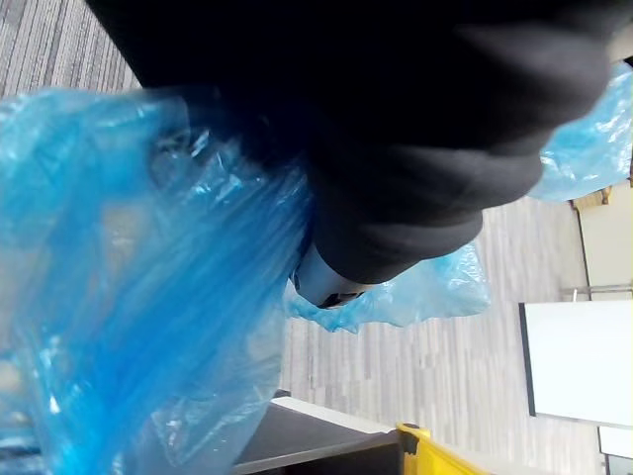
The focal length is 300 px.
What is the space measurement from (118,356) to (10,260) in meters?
0.042

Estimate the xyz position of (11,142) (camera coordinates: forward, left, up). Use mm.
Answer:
(83, 88, 29)

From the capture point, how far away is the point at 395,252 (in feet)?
0.251

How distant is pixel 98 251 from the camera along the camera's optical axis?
3.60 inches

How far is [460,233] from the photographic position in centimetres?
7.5

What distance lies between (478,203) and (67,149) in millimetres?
109

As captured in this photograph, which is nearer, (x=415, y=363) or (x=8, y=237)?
(x=8, y=237)

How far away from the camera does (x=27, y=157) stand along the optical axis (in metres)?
0.083

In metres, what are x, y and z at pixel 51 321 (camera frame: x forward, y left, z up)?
(0.094, 0.086, -0.024)

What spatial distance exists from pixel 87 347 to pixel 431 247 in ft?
0.363

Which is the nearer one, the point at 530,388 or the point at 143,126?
the point at 143,126

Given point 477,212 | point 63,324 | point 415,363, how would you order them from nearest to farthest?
point 477,212
point 63,324
point 415,363

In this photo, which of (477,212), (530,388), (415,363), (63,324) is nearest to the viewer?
(477,212)

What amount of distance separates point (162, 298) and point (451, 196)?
8.8 centimetres

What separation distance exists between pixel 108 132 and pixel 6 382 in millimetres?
85

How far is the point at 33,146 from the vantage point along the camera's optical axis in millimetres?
83

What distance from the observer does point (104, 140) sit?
0.279ft

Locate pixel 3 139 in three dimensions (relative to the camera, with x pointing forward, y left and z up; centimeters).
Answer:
(8.3, 9.0, 3.0)

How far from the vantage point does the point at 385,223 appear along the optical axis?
7.2 cm

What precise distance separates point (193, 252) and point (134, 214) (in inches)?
0.82

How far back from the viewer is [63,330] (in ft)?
0.311

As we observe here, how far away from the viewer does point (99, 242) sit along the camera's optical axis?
91mm
